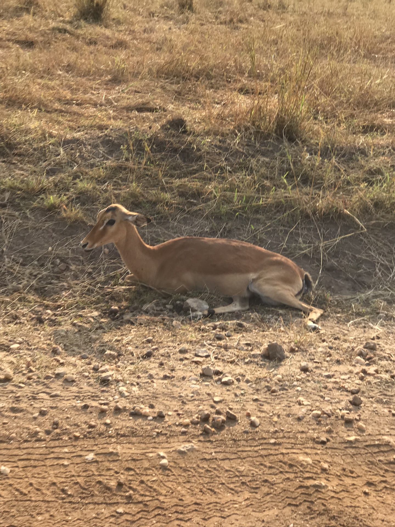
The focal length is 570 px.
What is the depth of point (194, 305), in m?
4.914
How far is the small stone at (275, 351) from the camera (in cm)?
404.7
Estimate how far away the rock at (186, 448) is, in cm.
318.0
